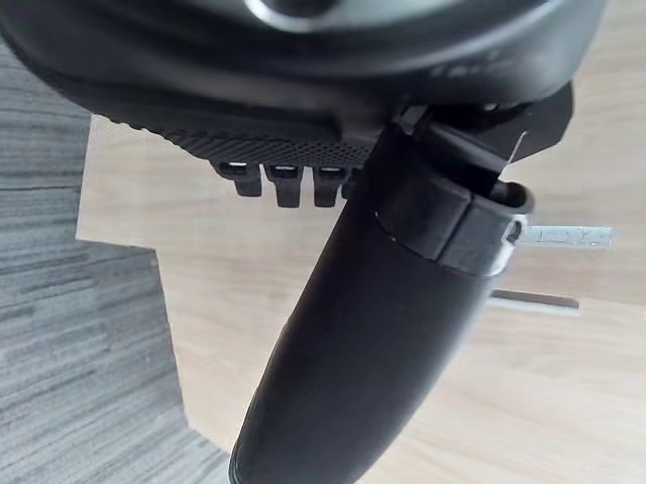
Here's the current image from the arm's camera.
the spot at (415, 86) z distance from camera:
4.3 cm
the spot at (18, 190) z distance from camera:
49.0 cm
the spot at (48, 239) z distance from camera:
52.9 cm
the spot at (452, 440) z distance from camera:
32.6 cm
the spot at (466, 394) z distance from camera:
30.8 cm
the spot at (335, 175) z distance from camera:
11.4 cm
